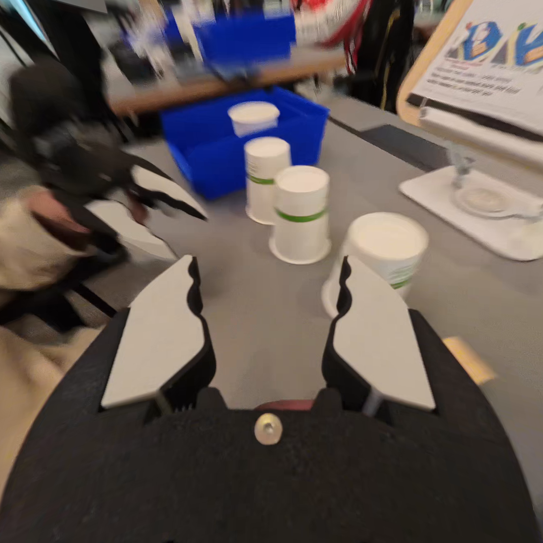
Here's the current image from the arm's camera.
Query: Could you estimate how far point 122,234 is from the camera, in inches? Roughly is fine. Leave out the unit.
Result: 9
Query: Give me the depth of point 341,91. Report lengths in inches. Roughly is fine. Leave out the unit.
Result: 47
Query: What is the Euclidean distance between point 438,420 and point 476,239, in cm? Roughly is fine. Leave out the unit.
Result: 40
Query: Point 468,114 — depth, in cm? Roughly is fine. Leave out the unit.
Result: 28
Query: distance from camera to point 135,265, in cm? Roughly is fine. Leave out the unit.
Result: 35
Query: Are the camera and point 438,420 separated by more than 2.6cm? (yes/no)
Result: Yes.
